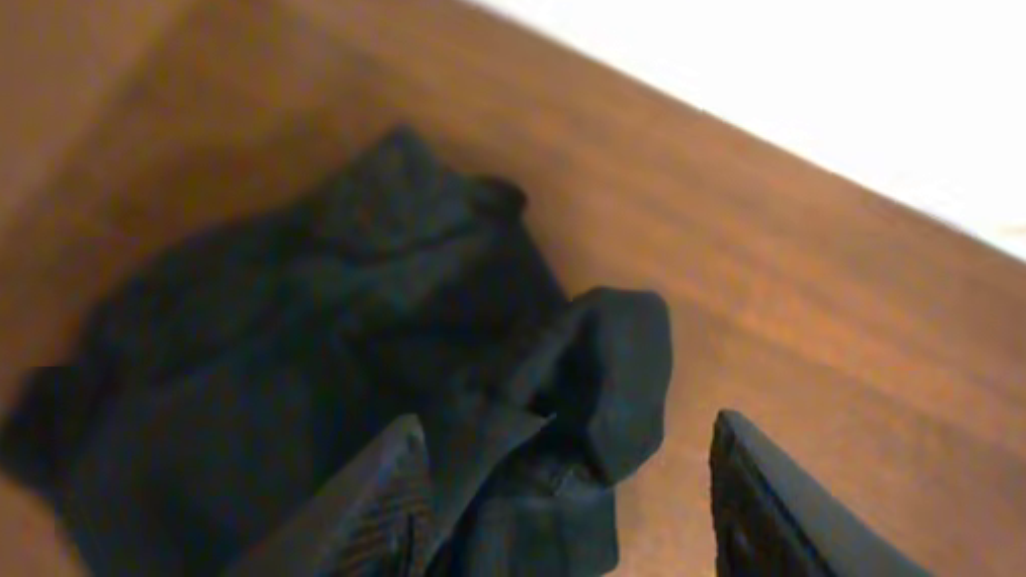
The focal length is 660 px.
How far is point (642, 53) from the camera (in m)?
0.485
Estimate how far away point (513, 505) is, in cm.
34.2
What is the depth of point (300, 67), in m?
0.476
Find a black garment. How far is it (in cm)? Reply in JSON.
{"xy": [310, 395], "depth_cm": 35.2}
